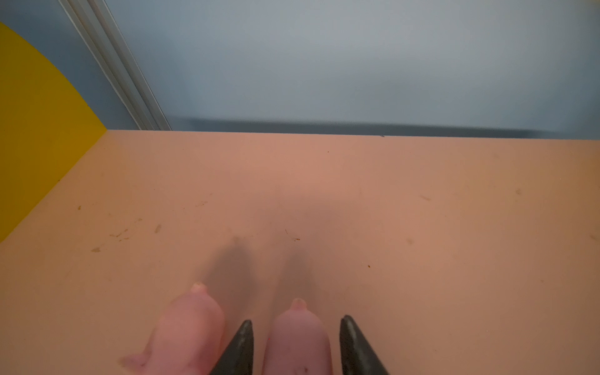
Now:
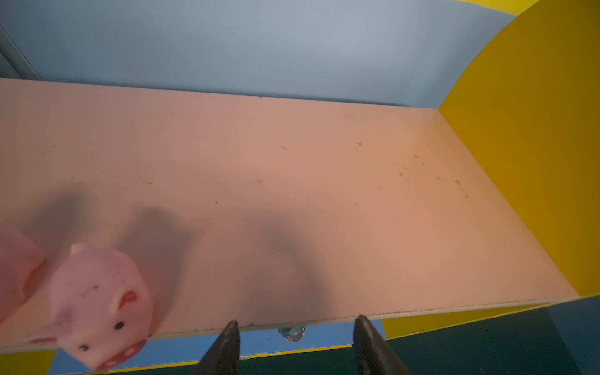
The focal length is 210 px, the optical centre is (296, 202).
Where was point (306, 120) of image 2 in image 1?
[440, 162]
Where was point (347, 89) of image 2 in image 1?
[458, 115]
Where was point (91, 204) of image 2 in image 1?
[251, 261]
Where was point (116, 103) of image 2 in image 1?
[250, 151]
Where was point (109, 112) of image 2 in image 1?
[246, 159]
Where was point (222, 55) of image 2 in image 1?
[324, 90]
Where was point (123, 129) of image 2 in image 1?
[261, 177]
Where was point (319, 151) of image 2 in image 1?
[468, 203]
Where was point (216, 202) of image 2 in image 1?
[369, 265]
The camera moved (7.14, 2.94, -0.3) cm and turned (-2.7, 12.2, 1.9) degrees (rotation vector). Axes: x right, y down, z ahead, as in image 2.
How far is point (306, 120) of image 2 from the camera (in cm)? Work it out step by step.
Match in image 1: (440, 162)
Lens distortion: small
Corrected for the turn = (440, 162) rotated by (2.7, -12.2, -1.9) degrees = (382, 153)
Shift in x = 382 − 306 = 76 px
Pixels from centre = 382 − 296 = 86 px
Depth = (focal length × move right − pixels from centre × move ahead) / shift = (210 × 7.14 − 86 × (-0.3)) / 76 = (1499.4 − (-25.8)) / 76 = 1525.2 / 76 = 20.1 cm
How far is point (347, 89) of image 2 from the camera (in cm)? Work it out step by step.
Match in image 1: (458, 115)
Lens distortion: small, but non-square pixels can throw off triangulation
Estimated depth ≈ 30.9 cm
